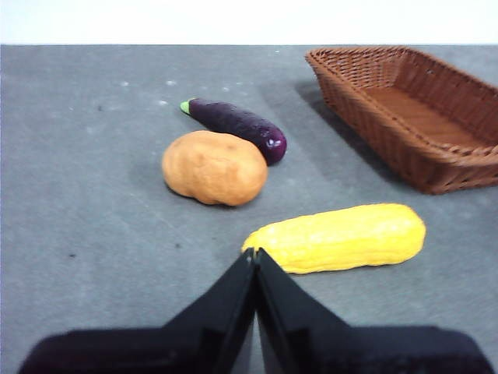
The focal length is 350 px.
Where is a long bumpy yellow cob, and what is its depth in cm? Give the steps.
Pixel: (341, 238)
Edges: (330, 211), (337, 270)
Apparent size = √((337 − 330)² + (270 − 211)²) = 59 px
Physical size ≈ 4.2 cm
Distance = focal length × physical size / apparent size = 350 × 4.2 / 59 = 24.9 cm
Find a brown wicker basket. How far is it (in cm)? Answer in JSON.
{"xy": [436, 167], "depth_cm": 31.0}
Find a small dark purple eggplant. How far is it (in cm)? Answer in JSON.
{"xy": [237, 127], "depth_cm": 37.2}
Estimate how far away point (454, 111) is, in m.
0.469
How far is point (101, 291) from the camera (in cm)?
23.3
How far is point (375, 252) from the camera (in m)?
0.247
